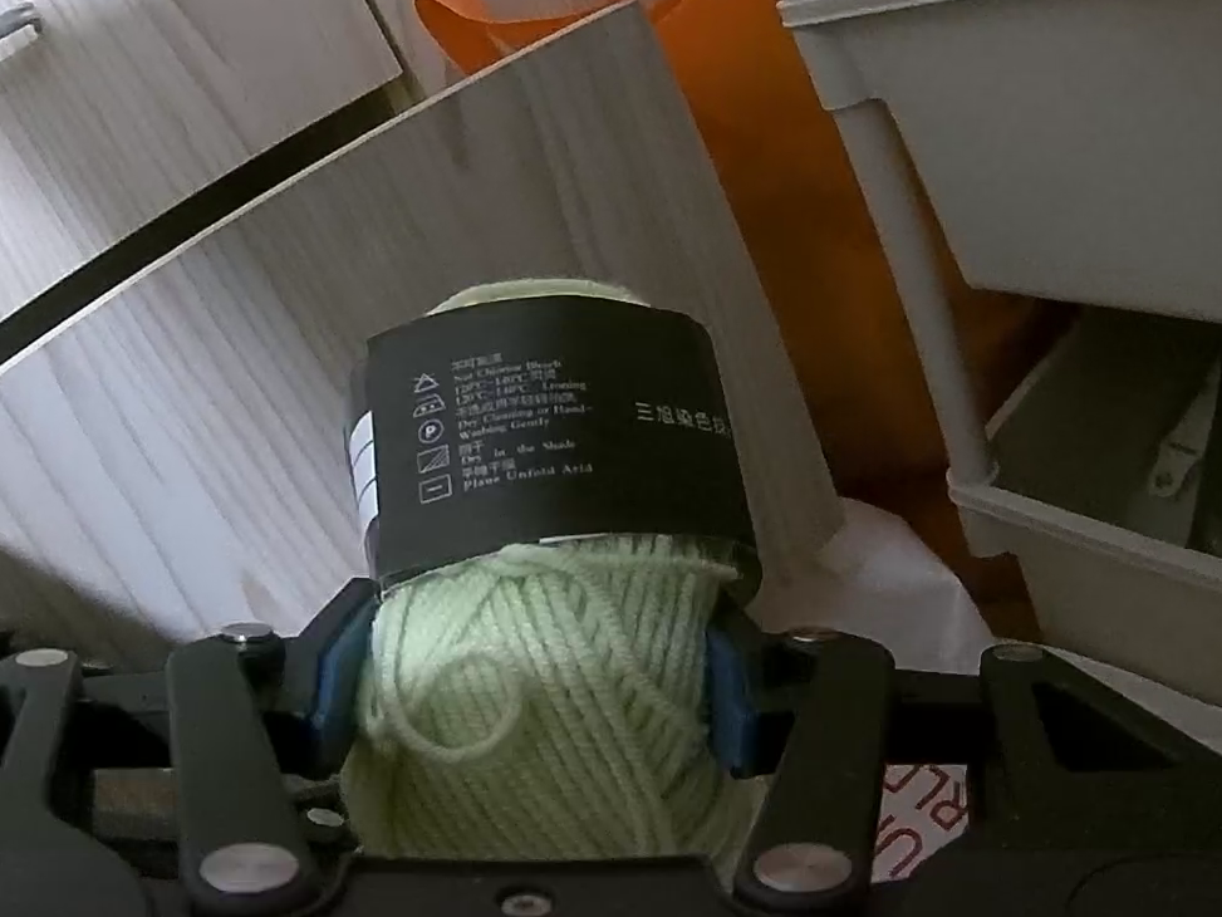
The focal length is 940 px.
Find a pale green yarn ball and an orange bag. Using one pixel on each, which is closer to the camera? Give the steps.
Pale green yarn ball: pixel (529, 696), depth ~ 9.7 cm
Orange bag: pixel (766, 128), depth ~ 38.8 cm
Compare the depths: 9.7 < 38.8
Closer to the camera: pale green yarn ball
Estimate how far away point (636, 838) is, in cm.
9.5
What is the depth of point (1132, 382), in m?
0.449
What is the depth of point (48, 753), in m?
0.067
